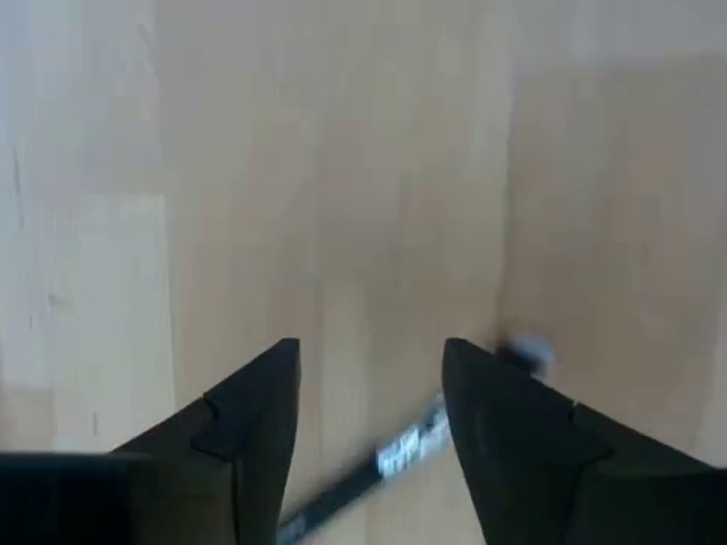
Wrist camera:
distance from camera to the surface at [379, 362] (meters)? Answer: about 0.127 m
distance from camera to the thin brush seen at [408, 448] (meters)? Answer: about 0.128 m
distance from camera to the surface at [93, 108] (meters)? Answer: about 0.132 m
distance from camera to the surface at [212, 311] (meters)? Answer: about 0.134 m
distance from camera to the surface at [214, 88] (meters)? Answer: about 0.124 m
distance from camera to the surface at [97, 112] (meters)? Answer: about 0.132 m
